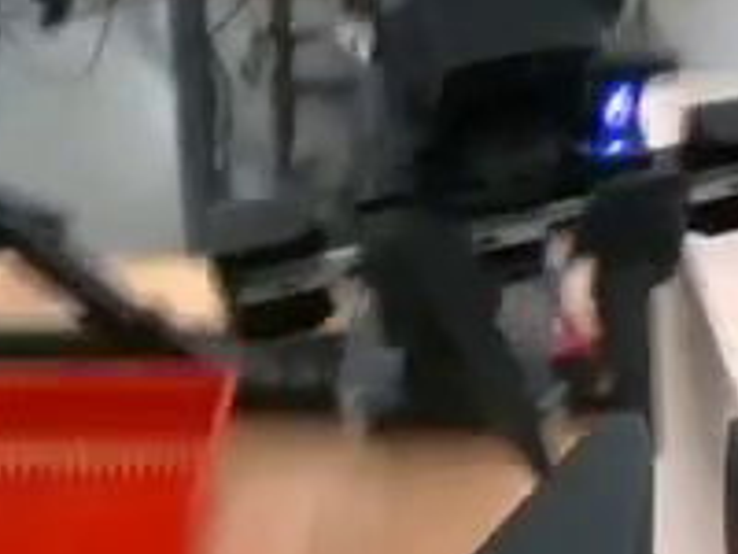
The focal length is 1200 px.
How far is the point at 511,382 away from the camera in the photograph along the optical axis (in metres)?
0.359

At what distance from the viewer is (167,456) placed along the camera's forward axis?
61.2cm

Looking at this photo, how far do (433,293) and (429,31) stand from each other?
0.078 m

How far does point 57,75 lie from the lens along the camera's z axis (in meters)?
3.333

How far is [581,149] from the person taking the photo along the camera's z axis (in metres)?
0.359

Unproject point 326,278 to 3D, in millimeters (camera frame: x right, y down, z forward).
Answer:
(-12, 0, 384)

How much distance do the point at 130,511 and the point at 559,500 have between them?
0.478 meters

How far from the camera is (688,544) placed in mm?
427

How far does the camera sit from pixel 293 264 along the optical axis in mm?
374

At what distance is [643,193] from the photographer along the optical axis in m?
0.356

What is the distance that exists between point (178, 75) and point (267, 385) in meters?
1.307

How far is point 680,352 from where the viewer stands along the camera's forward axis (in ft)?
1.289

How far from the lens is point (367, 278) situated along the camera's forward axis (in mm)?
386

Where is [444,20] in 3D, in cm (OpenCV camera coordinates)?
(2.2, -7.3, 34.2)

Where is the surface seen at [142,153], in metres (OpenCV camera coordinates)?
(-0.522, -0.295, 2.986)
